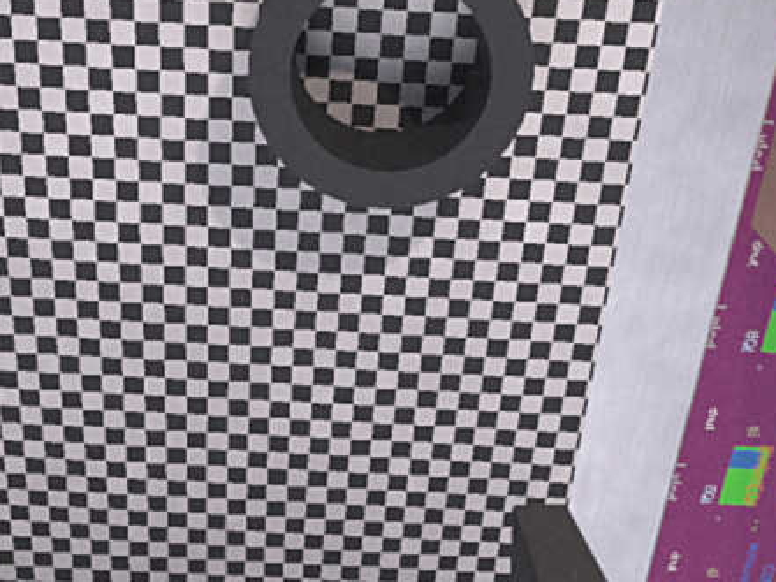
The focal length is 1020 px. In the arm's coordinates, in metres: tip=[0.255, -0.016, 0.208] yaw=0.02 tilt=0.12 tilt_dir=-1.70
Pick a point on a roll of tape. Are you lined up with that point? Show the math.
Roll of tape: at (412, 150)
Spot straight below the gripper: (301, 51)
Error right in the image: about 0.045 m
Error up in the image: about -0.035 m
Image right, in the arm's axes = (cos(yaw), sin(yaw)) = (cos(0.02), sin(0.02)) = (1.000, 0.020)
Image up, in the arm's axes = (-sin(yaw), cos(yaw)) = (-0.020, 1.000)
Move = error right * image right + error up * image up = 0.045 * (1.000, 0.020) + (-0.035) * (-0.020, 1.000) = (0.046, -0.034) m
Goal = tip + move = (0.255, -0.016) + (0.046, -0.034) = (0.301, -0.050) m
Length of the move = sqrt(0.046^2 + (-0.034)^2) = 0.057 m
Lined up (within 0.02 m)? 0.057 >= 0.02, so no
